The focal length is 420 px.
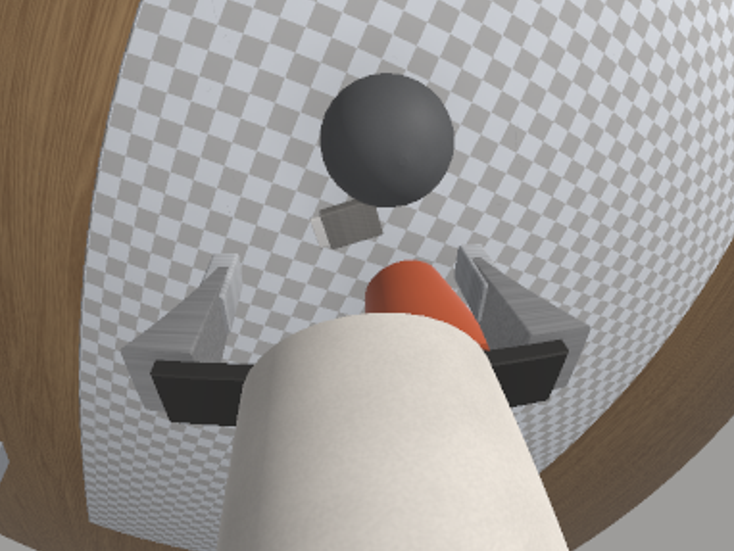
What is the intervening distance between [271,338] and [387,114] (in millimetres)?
195

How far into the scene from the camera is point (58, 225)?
86.7cm

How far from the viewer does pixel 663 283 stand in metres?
0.351

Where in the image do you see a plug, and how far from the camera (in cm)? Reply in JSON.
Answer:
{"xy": [346, 223], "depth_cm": 24.5}

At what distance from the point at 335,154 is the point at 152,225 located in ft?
0.447

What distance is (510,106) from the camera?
0.751ft

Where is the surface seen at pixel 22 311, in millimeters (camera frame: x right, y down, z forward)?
(-1079, 168, 997)

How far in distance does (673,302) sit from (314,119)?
41.9 cm

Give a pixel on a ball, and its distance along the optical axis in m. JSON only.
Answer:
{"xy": [387, 141], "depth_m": 0.165}

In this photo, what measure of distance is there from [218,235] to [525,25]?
22.9 centimetres

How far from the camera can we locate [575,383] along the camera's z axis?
0.406 metres

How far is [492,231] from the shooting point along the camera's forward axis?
0.277m

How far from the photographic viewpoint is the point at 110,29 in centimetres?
64.2

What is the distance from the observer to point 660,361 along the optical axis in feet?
5.542

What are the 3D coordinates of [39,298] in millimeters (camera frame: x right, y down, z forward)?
(-976, 113, 979)

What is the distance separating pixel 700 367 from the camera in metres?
1.891
